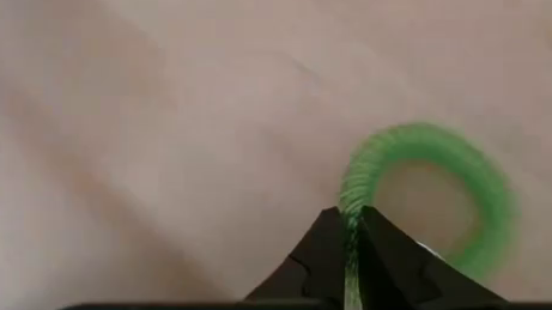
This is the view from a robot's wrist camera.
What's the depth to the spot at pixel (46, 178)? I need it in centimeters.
14.8 cm.
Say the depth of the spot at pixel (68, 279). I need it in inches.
5.7 in.
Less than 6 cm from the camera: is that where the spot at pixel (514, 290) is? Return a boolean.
False
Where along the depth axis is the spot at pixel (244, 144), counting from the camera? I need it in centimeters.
12.7 cm.
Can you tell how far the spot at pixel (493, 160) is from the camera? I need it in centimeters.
10.5 cm.
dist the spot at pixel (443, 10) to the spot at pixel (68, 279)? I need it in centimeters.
15.5 cm.
